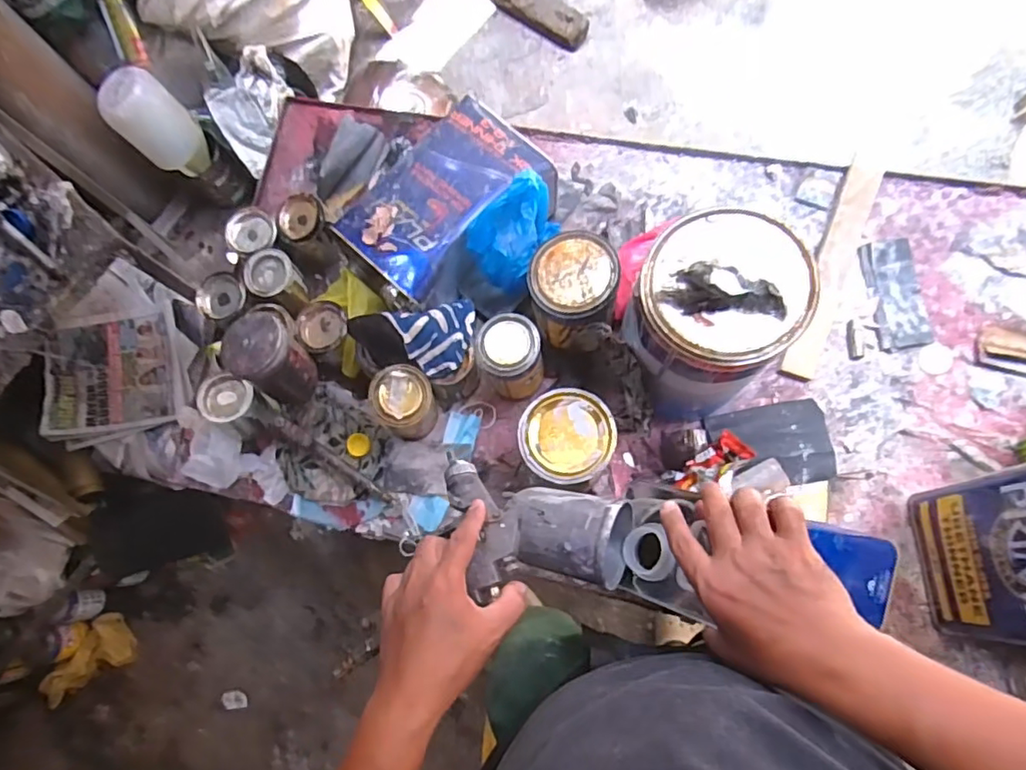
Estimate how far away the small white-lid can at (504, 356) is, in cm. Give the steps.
Opposite edges: (511, 313), (511, 401)
Physical size ≈ 10.9 cm
Size in pixels = 401 − 313 = 88 px
Focal length ≈ 580 px
Distance from the camera = focal length × physical size / size in pixels = 580 × 10.9 / 88 = 71.8 cm
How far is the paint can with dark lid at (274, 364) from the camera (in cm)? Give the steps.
Opposite edges: (227, 327), (318, 381)
Physical size ≈ 13.0 cm
Size in pixels = √((318 − 227)² + (381 − 327)²) = 106 px
Distance from the camera = focal length × physical size / size in pixels = 580 × 13.0 / 106 = 71.1 cm
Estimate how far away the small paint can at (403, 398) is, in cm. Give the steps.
Opposite edges: (405, 364), (405, 439)
Physical size ≈ 9.4 cm
Size in pixels = 439 − 364 = 75 px
Distance from the camera = focal length × physical size / size in pixels = 580 × 9.4 / 75 = 72.7 cm
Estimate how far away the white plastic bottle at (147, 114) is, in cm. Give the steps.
Opposite edges: (106, 77), (203, 173)
Physical size ≈ 34.0 cm
Size in pixels = √((203 − 106)² + (173 − 77)²) = 136 px
Distance from the camera = focal length × physical size / size in pixels = 580 × 34.0 / 136 = 145.0 cm
